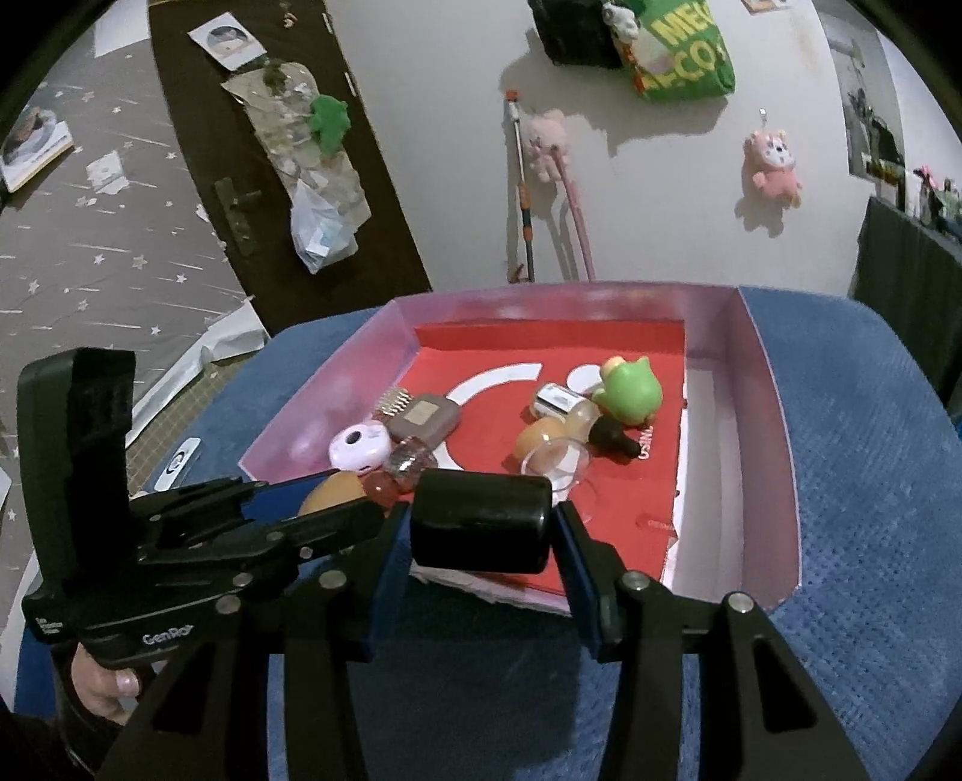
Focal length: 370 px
Set the gripper width for the black cylinder at 475,521: how wide is it? Give it in inches.
approximately 1.6 inches
Estimate how far from the lens the green-hooded bear figurine at 629,394 is. Give it in inches.
approximately 8.6 inches
Which would the camera see as farther away: the black cylinder at 475,521 or the blue textured cloth at 479,689?
the blue textured cloth
